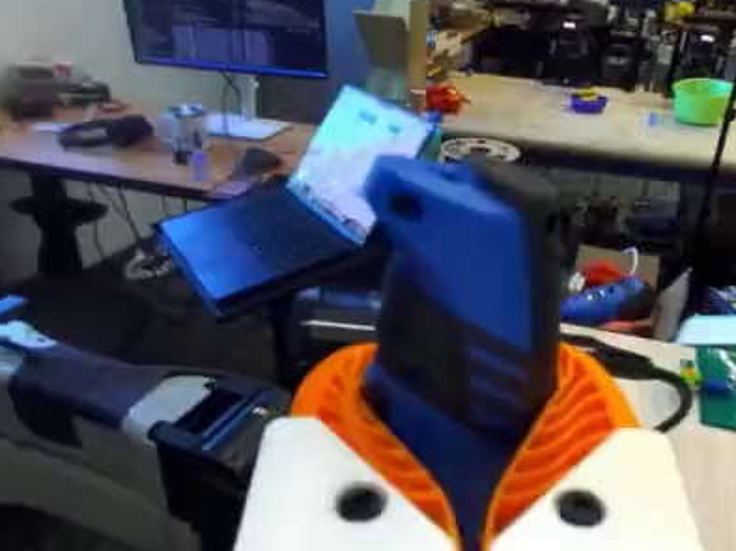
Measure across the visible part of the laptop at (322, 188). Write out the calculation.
True size ≈ 43.5 cm
Endpoints: (194, 284), (419, 118)
Apparent size = √((419 - 194)² + (284 - 118)²) = 280 px
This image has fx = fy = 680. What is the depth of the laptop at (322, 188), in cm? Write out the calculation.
Depth = focal length · true size / apparent size = 680 · 43.5 / 280 = 105.6 cm
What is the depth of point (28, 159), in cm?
171.5
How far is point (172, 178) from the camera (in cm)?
163.1
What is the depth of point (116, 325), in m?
1.680
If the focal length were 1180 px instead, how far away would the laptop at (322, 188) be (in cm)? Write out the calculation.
Depth = focal length · true size / apparent size = 1180 · 43.5 / 280 = 183.3 cm
